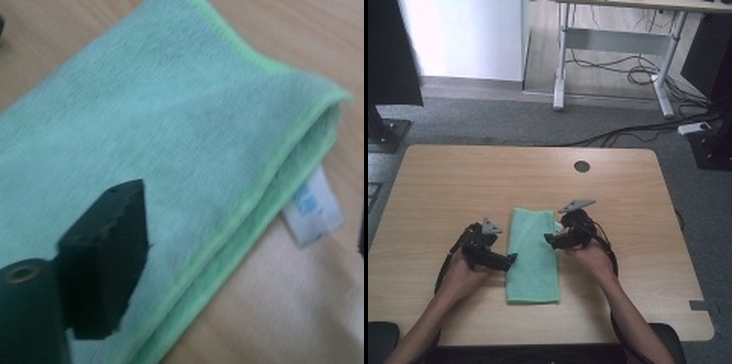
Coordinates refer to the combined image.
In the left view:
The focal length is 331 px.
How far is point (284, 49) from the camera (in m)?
0.171
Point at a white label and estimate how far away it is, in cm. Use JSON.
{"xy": [314, 208], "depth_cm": 13.1}
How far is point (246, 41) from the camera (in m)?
0.174
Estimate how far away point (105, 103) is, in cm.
15.2
